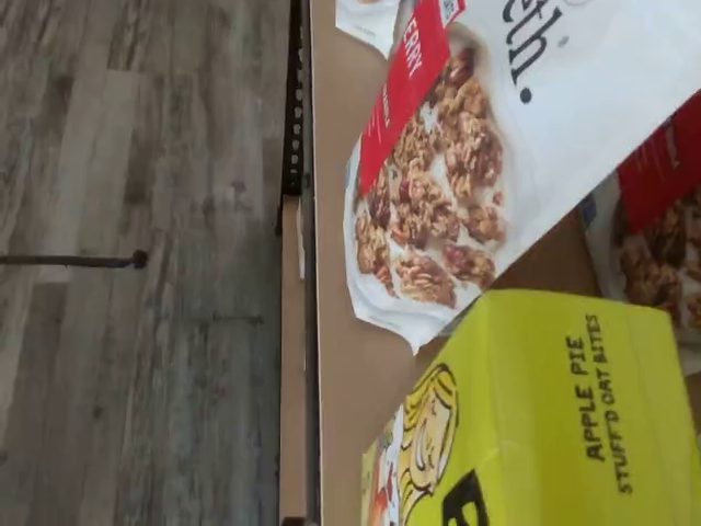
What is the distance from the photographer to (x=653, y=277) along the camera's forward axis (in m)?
0.30

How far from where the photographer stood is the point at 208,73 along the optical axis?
4.562 feet

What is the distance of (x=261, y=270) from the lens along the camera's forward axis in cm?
116.0

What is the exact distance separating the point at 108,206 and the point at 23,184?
15.8 cm

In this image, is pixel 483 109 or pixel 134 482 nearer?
pixel 483 109

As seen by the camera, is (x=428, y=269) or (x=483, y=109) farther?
(x=428, y=269)

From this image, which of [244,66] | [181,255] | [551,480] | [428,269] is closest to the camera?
[551,480]

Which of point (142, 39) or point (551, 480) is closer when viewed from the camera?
point (551, 480)

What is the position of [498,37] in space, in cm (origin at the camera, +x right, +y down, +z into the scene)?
(4.5, -7.7, 21.6)

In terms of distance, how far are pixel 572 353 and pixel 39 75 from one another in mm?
1429

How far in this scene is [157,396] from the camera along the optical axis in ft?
3.35

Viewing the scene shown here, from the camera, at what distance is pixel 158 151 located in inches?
49.88

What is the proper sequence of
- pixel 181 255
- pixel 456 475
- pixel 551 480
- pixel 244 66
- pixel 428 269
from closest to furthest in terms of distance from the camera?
pixel 551 480
pixel 456 475
pixel 428 269
pixel 181 255
pixel 244 66

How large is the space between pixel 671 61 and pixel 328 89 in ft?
0.88

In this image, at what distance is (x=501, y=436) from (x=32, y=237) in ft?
3.81

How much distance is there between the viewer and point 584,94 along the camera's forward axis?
18.0 centimetres

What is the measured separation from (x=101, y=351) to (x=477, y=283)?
36.24 inches

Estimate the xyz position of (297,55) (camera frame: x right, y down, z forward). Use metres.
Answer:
(-0.084, -0.294, 0.888)

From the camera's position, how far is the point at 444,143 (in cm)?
23.5

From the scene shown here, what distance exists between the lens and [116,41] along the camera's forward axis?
140.9cm

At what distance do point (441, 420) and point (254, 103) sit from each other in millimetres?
1274

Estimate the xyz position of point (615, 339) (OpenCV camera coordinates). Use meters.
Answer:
(0.059, 0.015, 0.154)

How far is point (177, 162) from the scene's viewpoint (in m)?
1.26
